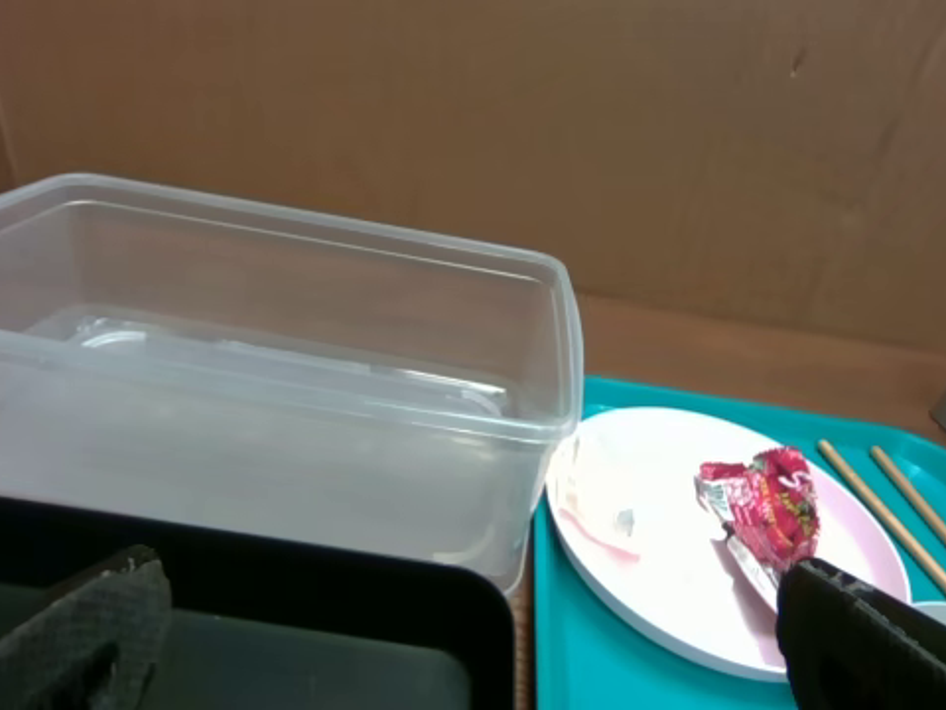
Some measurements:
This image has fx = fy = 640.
If the goal is to get the small plate located at (675, 588) farther from the photo's vertical midline, should I tap its right or left side?
Answer:
left
Scanning this image left to right, as in English, would you reach the crinkled red snack wrapper located at (761, 494) before or after the centre?
Answer:
after
Suppose someone nudged the crinkled red snack wrapper located at (761, 494) closer to the gripper. In the camera's view, would it shift left or right?
Answer:
left
